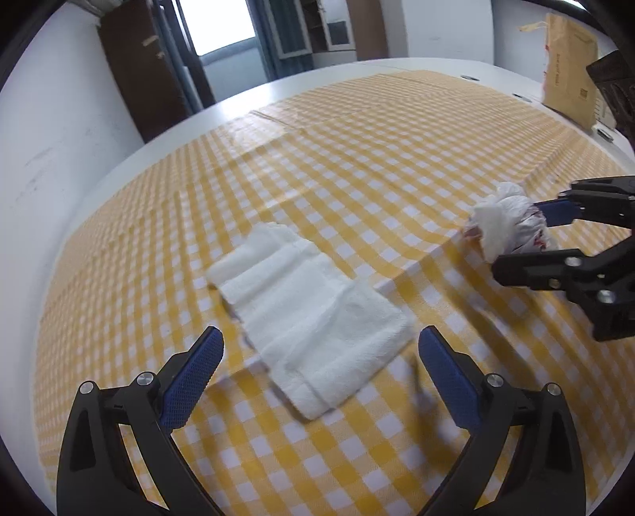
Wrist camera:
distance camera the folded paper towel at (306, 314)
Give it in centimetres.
13.2
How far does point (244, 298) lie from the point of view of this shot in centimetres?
14.5
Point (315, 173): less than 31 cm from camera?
Yes.
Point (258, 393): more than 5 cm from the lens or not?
Yes.
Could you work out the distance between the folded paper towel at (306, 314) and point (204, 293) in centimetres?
8.5
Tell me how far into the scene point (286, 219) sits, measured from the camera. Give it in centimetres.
19.7
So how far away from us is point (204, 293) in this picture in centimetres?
16.5
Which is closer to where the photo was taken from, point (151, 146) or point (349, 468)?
point (349, 468)
